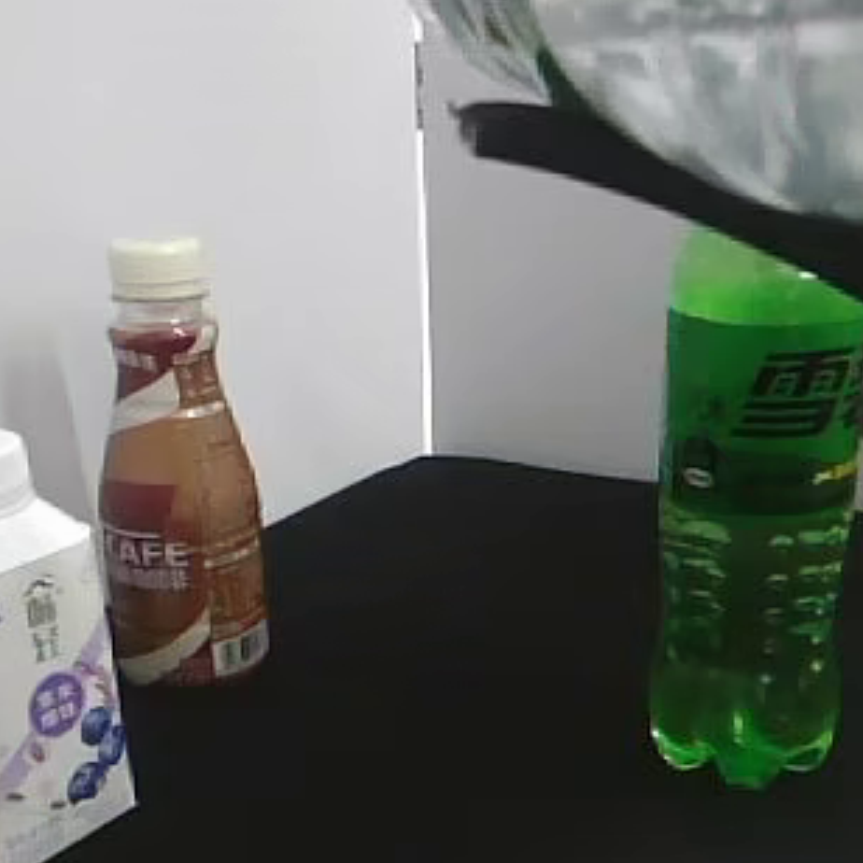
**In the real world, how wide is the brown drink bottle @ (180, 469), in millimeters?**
about 52 millimeters

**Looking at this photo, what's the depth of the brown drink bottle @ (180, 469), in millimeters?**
about 491 millimeters

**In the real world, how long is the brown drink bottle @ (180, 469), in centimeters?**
about 16.3 centimeters

